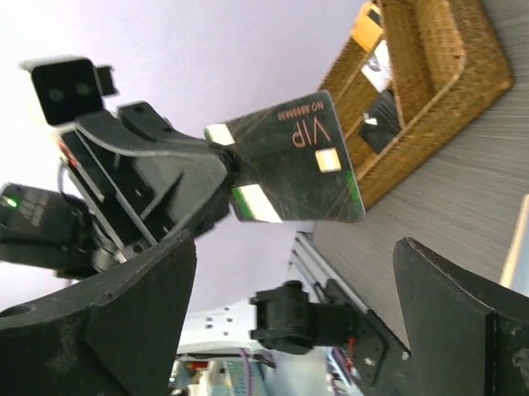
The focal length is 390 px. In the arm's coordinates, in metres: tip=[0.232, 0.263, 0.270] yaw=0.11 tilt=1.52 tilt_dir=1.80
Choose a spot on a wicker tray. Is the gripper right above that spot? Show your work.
Wicker tray: pixel (433, 56)
Spot straight below the gripper: right of the image
Offset right in the image ≈ -0.117 m
Offset up in the image ≈ 0.356 m
Image right, in the arm's axes = (cos(yaw), sin(yaw)) = (cos(0.11), sin(0.11)) = (0.994, 0.110)
Image up, in the arm's axes = (-sin(yaw), cos(yaw)) = (-0.110, 0.994)
Move = offset right × image right + offset up × image up = -0.117 × (0.994, 0.110) + 0.356 × (-0.110, 0.994) = (-0.155, 0.341) m
Target = tip + move = (0.232, 0.263) + (-0.155, 0.341) = (0.077, 0.604) m
Distance to move = √((-0.155)² + 0.341²) = 0.375 m
Lined up (within 0.02 m)? 0.375 ≥ 0.02, so no
